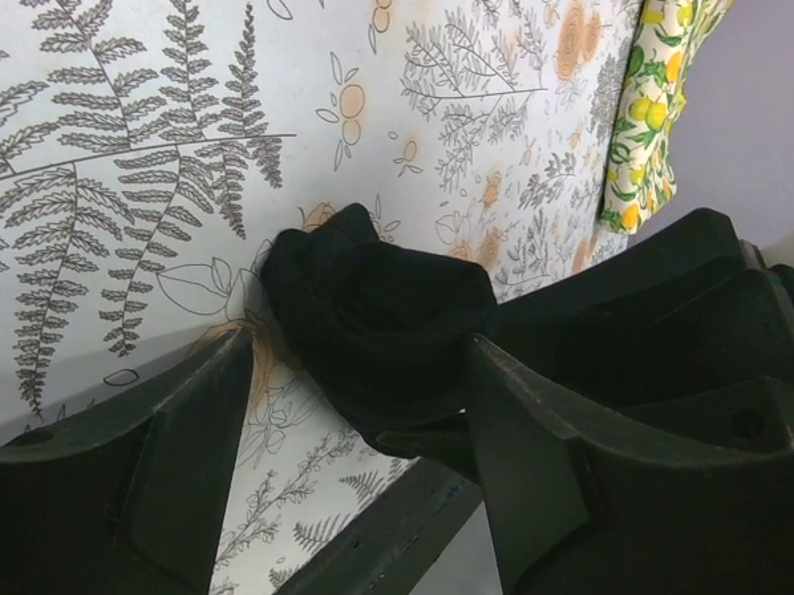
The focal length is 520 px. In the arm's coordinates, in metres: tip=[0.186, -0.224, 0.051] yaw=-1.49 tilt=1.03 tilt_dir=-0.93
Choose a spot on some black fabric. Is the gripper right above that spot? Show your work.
Black fabric: pixel (376, 316)
Where the gripper would land: (335, 337)
Error right in the image ≈ 0.015 m
Error up in the image ≈ 0.001 m
Image right, in the arm's axes = (cos(yaw), sin(yaw)) = (cos(-1.49), sin(-1.49)) = (0.081, -0.997)
Image up, in the arm's axes = (-sin(yaw), cos(yaw)) = (0.997, 0.081)
Move = error right × image right + error up × image up = 0.015 × (0.081, -0.997) + 0.001 × (0.997, 0.081) = (0.002, -0.015) m
Goal = tip + move = (0.186, -0.224) + (0.002, -0.015) = (0.188, -0.239) m
Length of the move = √(0.002² + (-0.015)²) = 0.015 m
Lined up (within 0.02 m)? 0.015 < 0.02, so yes
